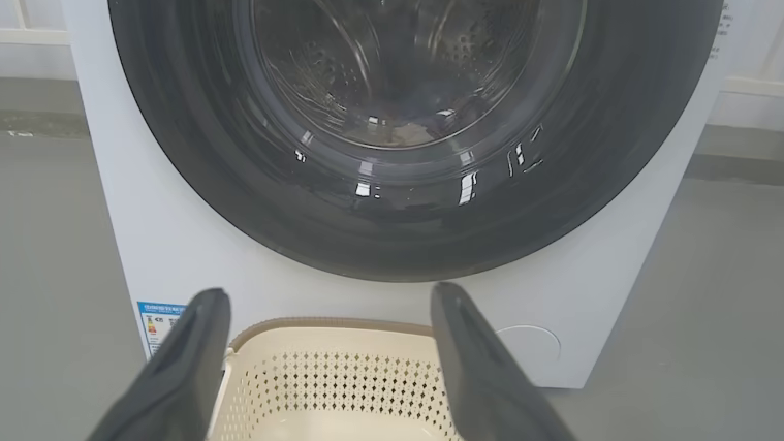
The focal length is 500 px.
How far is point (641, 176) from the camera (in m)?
0.477
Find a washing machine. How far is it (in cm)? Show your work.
Pixel: (402, 36)
Opposite edges: (88, 118), (706, 118)
Apparent size = 706 − 88 = 618 px
Physical size ≈ 56.6 cm
Depth = focal length × physical size ÷ apparent size = 500 × 56.6 ÷ 618 = 45.8 cm
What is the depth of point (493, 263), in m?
0.480
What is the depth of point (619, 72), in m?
0.401
